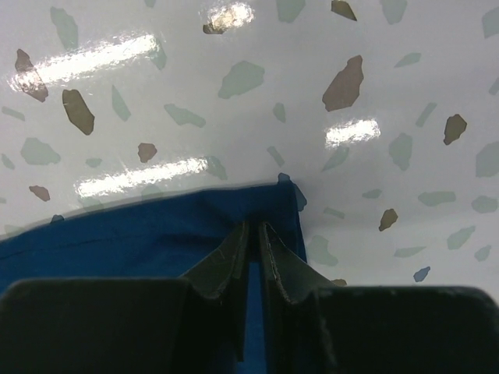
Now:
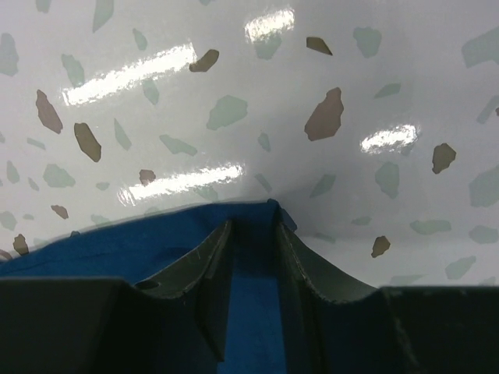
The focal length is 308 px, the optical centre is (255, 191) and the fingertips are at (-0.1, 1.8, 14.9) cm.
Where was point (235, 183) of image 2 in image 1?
[245, 158]
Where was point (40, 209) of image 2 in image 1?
[15, 190]
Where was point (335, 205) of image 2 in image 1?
[347, 178]
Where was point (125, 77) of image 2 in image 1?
[128, 37]
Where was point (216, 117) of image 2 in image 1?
[229, 85]
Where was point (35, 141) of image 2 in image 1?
[12, 111]
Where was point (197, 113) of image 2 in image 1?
[209, 80]
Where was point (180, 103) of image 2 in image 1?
[190, 68]
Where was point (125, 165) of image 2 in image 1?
[122, 138]
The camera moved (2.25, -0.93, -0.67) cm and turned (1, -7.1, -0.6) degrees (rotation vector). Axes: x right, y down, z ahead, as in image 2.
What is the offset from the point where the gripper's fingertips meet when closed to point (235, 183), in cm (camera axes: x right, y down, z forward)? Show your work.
Match in image 1: (245, 158)
Lens distortion: small
Without the rotation = (245, 158) rotated by (-1, 7.1, 0.6) degrees = (284, 163)
Parallax in x = 284 - 235 = 49 px
Pixels from centre = 284 - 255 = 29 px
Depth = (focal length × move right - pixels from centre × move ahead) / parallax = (308 × 2.25 - 29 × (-0.67)) / 49 = (693 - (-19.43)) / 49 = 712.43 / 49 = 14.5 cm
Right of the camera = (x - centre x) × depth / focal length = (235 - 255) × 14.5 / 308 = -0.9 cm
Down from the camera = (y - centre y) × depth / focal length = (183 - 191) × 14.5 / 308 = -0.4 cm
From the fingertips = (right, down, depth) - fingertips = (-0.9, -0.4, 14.5) - (-0.1, 1.8, 14.9) = (-0.8, -2.2, -0.4) cm
Would the fingertips close on that exact spot? maybe
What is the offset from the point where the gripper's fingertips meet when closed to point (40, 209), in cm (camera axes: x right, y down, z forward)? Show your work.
Match in image 1: (15, 190)
Lens distortion: small
Without the rotation = (15, 190) rotated by (-1, 7.1, 0.6) degrees = (71, 193)
Parallax in x = 71 - 40 = 31 px
Pixels from centre = 71 - 255 = -184 px
Depth = (focal length × move right - pixels from centre × move ahead) / parallax = (308 × 2.25 - (-184) × (-0.67)) / 31 = (693 - 123.28) / 31 = 569.72 / 31 = 18.4 cm
Right of the camera ≈ -13.0 cm
Down from the camera ≈ 1.1 cm
From the fingertips = (right, down, depth) - fingertips = (-13.0, 1.1, 18.4) - (-0.1, 1.8, 14.9) = (-12.9, -0.7, 3.5) cm
Would the fingertips close on that exact spot? no
